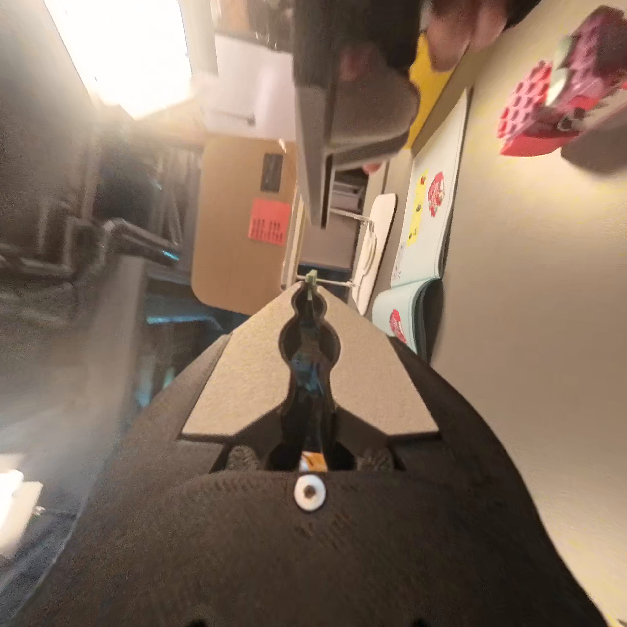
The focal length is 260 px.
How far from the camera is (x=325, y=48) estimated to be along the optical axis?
0.111 m

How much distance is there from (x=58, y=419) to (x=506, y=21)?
363.6cm

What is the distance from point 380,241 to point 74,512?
12.932 feet

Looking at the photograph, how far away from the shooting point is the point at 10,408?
2007mm

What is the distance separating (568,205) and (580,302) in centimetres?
5.7

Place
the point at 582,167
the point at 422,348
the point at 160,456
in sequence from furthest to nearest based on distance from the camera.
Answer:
the point at 422,348 → the point at 582,167 → the point at 160,456

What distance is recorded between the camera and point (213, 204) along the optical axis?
0.543m

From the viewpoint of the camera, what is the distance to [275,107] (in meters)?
4.607

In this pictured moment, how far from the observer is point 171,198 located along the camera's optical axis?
3.507 m

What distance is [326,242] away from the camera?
4238 millimetres

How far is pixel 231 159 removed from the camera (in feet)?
1.707

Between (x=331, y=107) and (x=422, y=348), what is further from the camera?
(x=422, y=348)

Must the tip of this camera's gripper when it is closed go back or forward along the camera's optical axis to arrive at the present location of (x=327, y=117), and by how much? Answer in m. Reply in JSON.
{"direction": "back", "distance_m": 0.028}

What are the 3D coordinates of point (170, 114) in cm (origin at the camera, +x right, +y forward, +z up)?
(-160.5, 294.8, 223.0)

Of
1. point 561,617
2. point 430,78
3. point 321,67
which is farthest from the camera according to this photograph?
point 430,78

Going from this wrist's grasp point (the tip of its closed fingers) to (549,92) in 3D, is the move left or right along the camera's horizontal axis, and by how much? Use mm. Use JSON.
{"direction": "right", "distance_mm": 112}

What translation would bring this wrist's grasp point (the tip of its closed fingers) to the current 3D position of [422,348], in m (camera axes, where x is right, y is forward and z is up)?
(0.108, 0.110, -0.050)

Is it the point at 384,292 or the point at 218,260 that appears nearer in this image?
the point at 384,292

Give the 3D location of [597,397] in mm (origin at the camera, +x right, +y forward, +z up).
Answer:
(128, 118, -38)

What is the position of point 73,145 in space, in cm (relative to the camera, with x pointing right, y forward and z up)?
(-220.6, 241.9, 154.2)

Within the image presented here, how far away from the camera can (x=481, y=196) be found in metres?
0.222

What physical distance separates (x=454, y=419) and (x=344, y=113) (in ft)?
0.450

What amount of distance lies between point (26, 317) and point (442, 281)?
9.917 ft

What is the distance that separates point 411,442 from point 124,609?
58mm

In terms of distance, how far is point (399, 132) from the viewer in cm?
12.6

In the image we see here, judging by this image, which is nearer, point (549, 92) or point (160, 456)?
point (160, 456)

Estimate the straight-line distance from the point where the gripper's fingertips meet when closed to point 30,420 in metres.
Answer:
3.125
